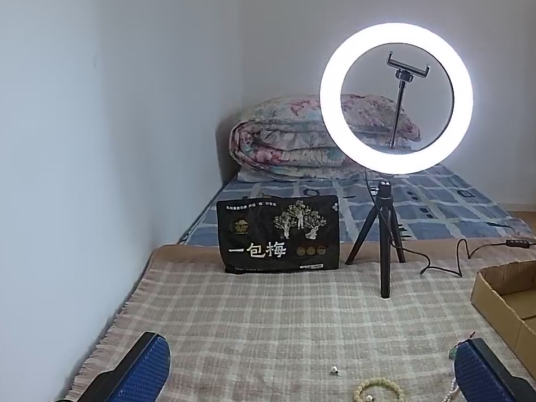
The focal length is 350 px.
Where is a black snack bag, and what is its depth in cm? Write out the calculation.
Pixel: (278, 234)
Opposite edges: (217, 237), (339, 232)
Apparent size = sqrt((339 - 217)^2 + (237 - 232)^2) = 122 px
Actual size ≈ 23.5 cm
Distance = focal length * actual size / apparent size = 350 * 23.5 / 122 = 67.4 cm
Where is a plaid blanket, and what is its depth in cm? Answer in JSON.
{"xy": [251, 311], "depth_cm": 56.0}
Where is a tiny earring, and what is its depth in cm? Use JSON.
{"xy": [334, 371], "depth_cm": 43.4}
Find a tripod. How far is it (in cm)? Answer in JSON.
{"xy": [386, 236], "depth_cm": 60.7}
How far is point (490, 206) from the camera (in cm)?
107.5
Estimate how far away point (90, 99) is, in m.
0.45
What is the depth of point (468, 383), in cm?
9.4
